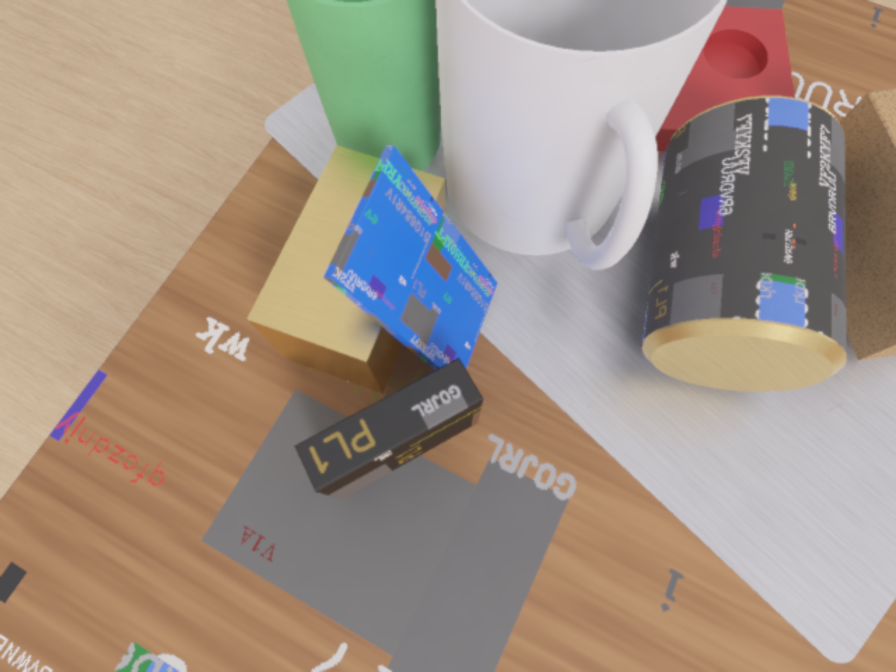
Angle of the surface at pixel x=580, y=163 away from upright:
1 deg
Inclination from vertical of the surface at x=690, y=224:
34 deg
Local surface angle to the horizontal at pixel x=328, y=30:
89 deg
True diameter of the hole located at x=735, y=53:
3.5cm
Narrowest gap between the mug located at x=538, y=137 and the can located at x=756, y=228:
1.2cm
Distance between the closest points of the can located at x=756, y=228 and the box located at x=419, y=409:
7.5cm
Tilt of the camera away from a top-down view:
19 deg
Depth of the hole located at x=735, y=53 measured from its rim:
0.9cm
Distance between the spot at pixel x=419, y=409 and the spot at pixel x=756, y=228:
14.4cm
